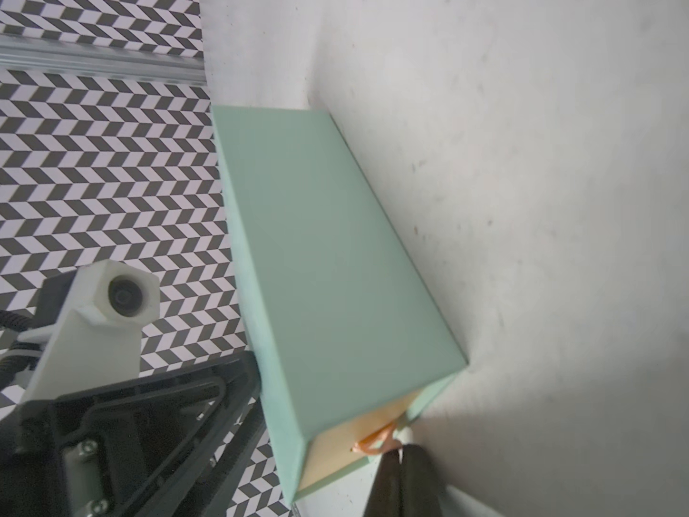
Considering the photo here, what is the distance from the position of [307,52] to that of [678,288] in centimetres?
11.6

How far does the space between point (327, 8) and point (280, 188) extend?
5.1 centimetres

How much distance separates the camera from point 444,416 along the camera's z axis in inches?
3.02

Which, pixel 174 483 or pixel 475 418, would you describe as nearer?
pixel 475 418

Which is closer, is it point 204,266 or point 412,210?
point 412,210

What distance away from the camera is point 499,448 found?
6.2 cm

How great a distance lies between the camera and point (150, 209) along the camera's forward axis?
0.601 metres

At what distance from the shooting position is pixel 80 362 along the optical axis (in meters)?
0.164

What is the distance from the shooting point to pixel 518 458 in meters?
0.057

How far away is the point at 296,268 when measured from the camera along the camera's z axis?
0.242 ft

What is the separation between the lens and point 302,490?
9.7 cm

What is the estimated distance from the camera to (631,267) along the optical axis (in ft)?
0.112

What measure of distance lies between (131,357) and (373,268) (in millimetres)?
175

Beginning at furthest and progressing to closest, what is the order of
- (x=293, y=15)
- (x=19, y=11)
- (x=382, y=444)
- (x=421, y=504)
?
(x=19, y=11)
(x=293, y=15)
(x=382, y=444)
(x=421, y=504)

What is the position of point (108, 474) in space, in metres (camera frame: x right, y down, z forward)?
(-0.091, 0.079, 0.130)

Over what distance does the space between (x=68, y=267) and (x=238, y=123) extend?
23.86 inches

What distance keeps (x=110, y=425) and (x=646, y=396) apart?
0.173m

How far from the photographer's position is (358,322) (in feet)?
0.224

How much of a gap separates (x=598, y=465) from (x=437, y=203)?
0.153 ft

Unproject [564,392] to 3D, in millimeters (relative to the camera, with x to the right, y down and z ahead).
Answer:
(34, 19, 46)

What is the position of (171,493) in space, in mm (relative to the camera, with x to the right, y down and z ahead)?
(-66, 85, 127)

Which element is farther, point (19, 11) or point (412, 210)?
point (19, 11)

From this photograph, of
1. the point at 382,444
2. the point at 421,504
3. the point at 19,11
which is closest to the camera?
the point at 421,504
